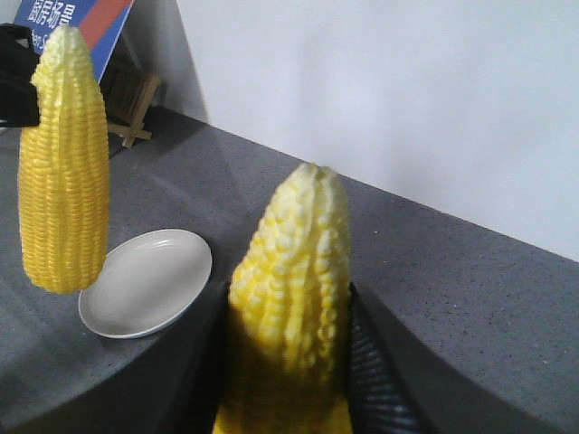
- Say which is more distant from the camera: the small wooden stand @ 131,100 or the spot at pixel 534,317.
a) the spot at pixel 534,317
b) the small wooden stand @ 131,100
- b) the small wooden stand @ 131,100
- How much more distant from the viewpoint is the spot at pixel 450,73 than the spot at pixel 278,358?
a) 109.8 cm
b) 45.0 cm
c) 171.4 cm
d) 70.3 cm
- b) 45.0 cm
- depth of the spot at pixel 26,108
a) 23.4 cm
b) 34.3 cm
- a) 23.4 cm
